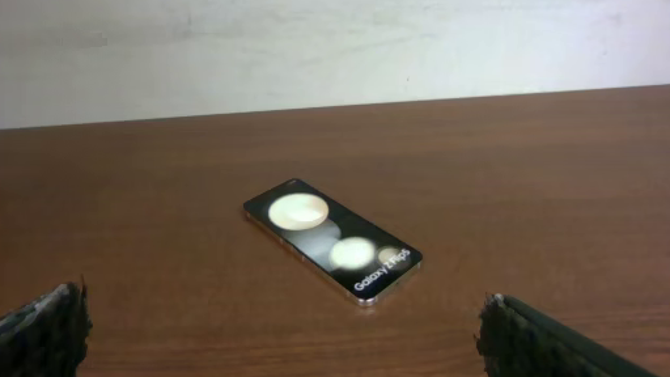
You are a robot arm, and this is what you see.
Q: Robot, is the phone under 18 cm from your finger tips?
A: no
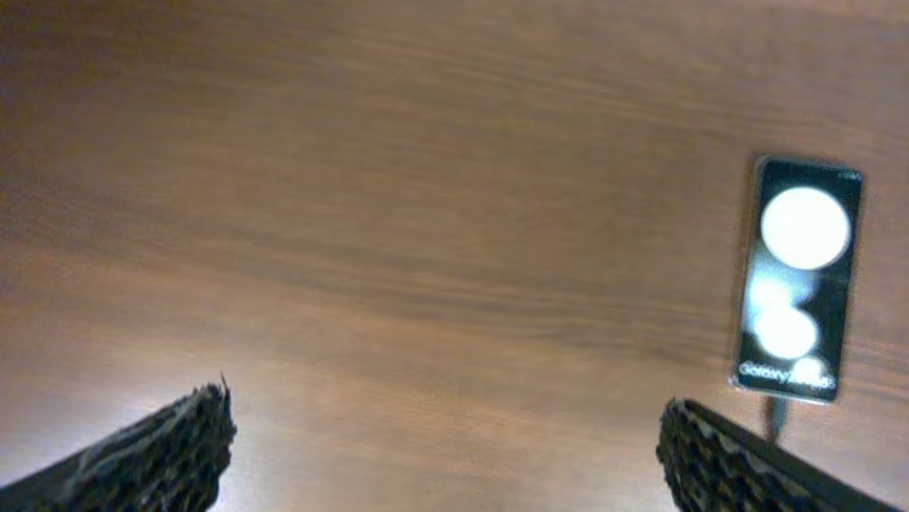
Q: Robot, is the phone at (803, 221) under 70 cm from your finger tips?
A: yes
